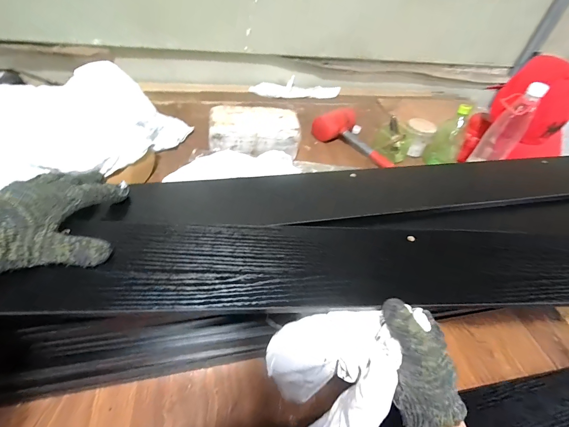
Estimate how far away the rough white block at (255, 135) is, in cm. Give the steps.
Edges: (208, 128), (301, 134)
True span: about 24.0 cm
Apparent span = sqrt((301 - 208)^2 + (134 - 128)^2) = 93 px
Focal length: about 290 px
Distance = focal length * true span / apparent span = 290 * 24.0 / 93 = 74.8 cm
